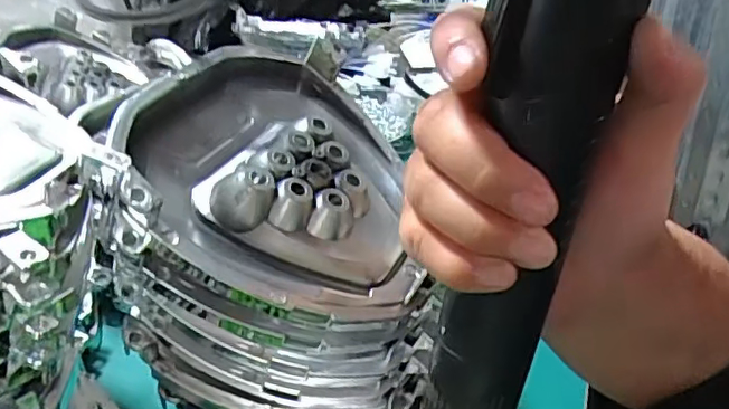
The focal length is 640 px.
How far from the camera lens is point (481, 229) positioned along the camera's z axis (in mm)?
188

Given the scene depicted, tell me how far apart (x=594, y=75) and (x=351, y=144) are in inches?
5.77

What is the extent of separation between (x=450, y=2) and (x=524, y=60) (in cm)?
71.4

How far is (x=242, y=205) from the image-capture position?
244 millimetres

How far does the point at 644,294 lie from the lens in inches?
9.24

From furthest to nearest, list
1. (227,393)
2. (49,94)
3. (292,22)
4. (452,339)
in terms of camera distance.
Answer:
1. (292,22)
2. (49,94)
3. (227,393)
4. (452,339)

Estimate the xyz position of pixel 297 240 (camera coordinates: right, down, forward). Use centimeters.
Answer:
(-2.6, 1.4, 24.9)

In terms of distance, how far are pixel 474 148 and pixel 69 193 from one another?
0.453 feet

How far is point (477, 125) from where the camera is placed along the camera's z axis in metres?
0.186

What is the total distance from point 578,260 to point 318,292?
0.094 meters

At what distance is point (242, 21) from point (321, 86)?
465 mm

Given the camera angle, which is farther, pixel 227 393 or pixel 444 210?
pixel 227 393

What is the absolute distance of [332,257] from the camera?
0.252 meters

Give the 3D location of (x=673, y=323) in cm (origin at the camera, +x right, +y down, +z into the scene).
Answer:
(11.8, 4.6, 24.4)

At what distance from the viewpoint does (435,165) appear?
0.647 ft

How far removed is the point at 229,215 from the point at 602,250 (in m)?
0.136

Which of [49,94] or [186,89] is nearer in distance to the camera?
[186,89]

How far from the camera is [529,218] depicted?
0.185 meters

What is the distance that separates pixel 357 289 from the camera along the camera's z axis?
0.255 metres

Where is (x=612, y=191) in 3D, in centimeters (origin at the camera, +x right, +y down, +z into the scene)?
(7.8, -0.4, 20.0)

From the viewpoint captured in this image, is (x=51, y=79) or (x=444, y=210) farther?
(x=51, y=79)

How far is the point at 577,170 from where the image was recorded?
0.196m

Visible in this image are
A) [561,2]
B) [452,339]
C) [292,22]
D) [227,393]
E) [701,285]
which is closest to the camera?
[561,2]
